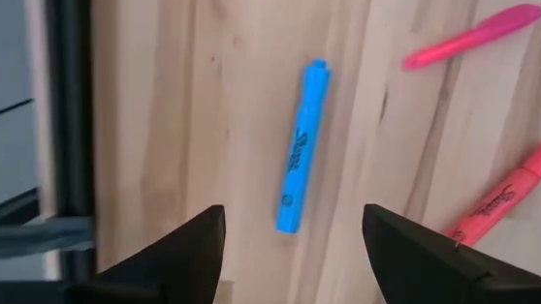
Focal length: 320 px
1. Interpolating halfway from the blue marker seen at (297, 173) toward the red marker seen at (508, 192), is the new point to the left or right of where you started?
Right.
2. If a card slides sideways across the lens and the pink marker seen at (475, 35) is still visible after the blue marker seen at (297, 173) is hidden, which side did the card come from, right or left?
Left.
3. For someone facing the lens head-on, which arm, left or right, would have to reach across their body to touch the pink marker seen at (475, 35)?
Right.
4. If the robot's leftward approach in the camera view was meant to end in line with the red marker seen at (508, 192), which error did it make, overshot or stopped short?
Overshot.
